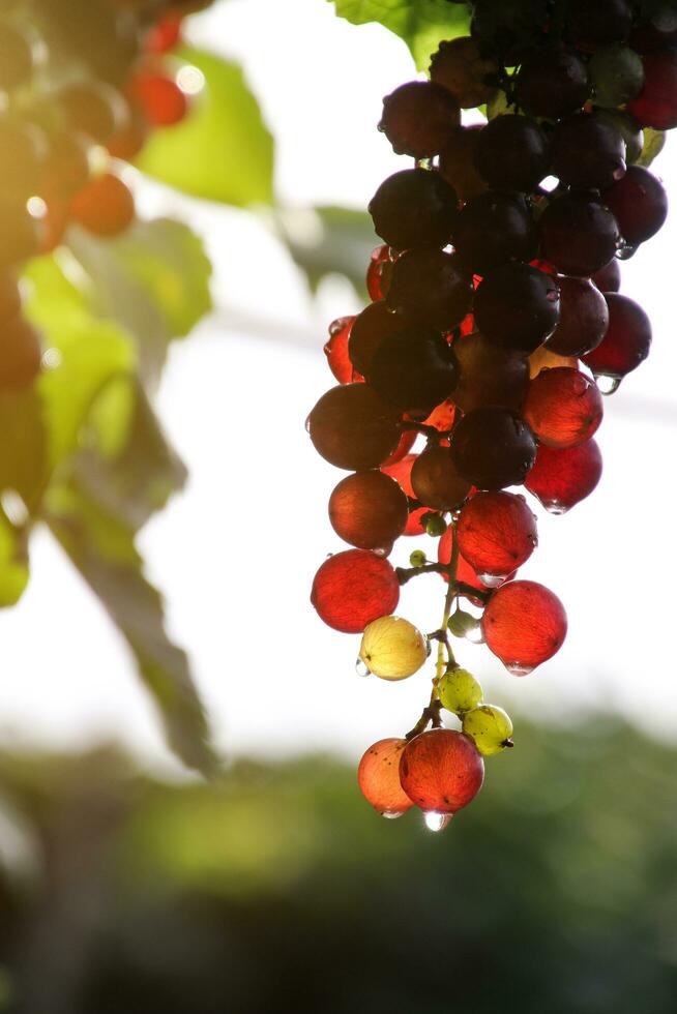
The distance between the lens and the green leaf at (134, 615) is 18 inches.
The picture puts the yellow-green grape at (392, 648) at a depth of 12 inches.
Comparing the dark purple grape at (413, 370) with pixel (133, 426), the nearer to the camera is the dark purple grape at (413, 370).
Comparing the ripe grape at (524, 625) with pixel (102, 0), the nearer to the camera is the ripe grape at (524, 625).
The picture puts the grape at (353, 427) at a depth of 12 inches.
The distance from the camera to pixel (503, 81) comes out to 12 inches.
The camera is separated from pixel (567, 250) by 11 inches.
